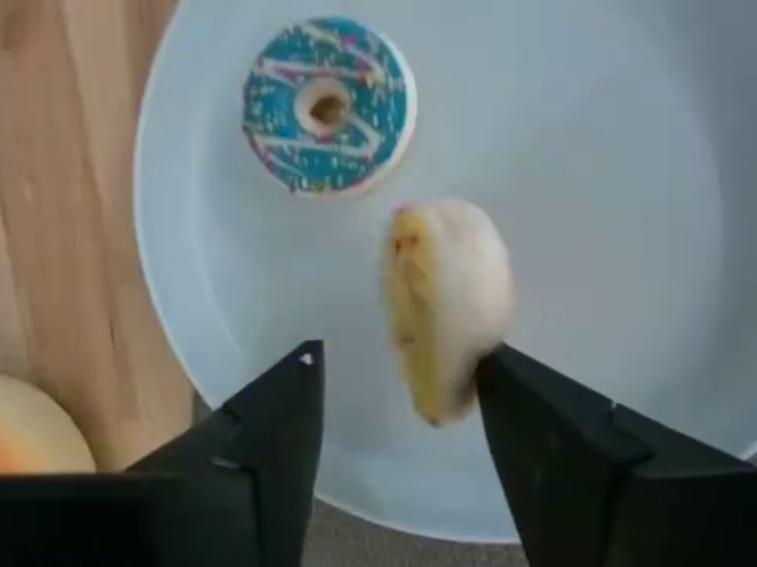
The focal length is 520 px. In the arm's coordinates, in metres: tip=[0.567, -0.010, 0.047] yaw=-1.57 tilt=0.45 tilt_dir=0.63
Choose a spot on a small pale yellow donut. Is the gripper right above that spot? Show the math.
Small pale yellow donut: pixel (447, 323)
Going straight down, the gripper lands at: (411, 369)
Gap right in the picture ≈ 0.008 m
Gap up in the picture ≈ 0.010 m
Picture right, in the arm's axes = (cos(yaw), sin(yaw)) = (cos(-1.57), sin(-1.57)) = (0.001, -1.000)
Picture up, in the arm's axes = (-sin(yaw), cos(yaw)) = (1.000, 0.001)
Move = gap right × picture right + gap up × picture up = 0.008 × (0.001, -1.000) + 0.010 × (1.000, 0.001) = (0.010, -0.008) m
New position = tip + move = (0.567, -0.010) + (0.010, -0.008) = (0.577, -0.018) m
Distance to move = √(0.010² + (-0.008)²) = 0.013 m
Lined up (within 0.02 m)? 0.013 < 0.02, so yes
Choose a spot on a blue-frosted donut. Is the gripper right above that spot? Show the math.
Blue-frosted donut: pixel (325, 103)
Going straight down, the gripper lands at: (411, 369)
Gap right in the picture ≈ -0.027 m
Gap up in the picture ≈ 0.066 m
Picture right, in the arm's axes = (cos(yaw), sin(yaw)) = (cos(-1.57), sin(-1.57)) = (0.001, -1.000)
Picture up, in the arm's axes = (-sin(yaw), cos(yaw)) = (1.000, 0.001)
Move = gap right × picture right + gap up × picture up = -0.027 × (0.001, -1.000) + 0.066 × (1.000, 0.001) = (0.066, 0.027) m
New position = tip + move = (0.567, -0.010) + (0.066, 0.027) = (0.633, 0.017) m
Distance to move = √(0.066² + 0.027²) = 0.071 m
Lined up (within 0.02 m)? 0.071 ≥ 0.02, so no
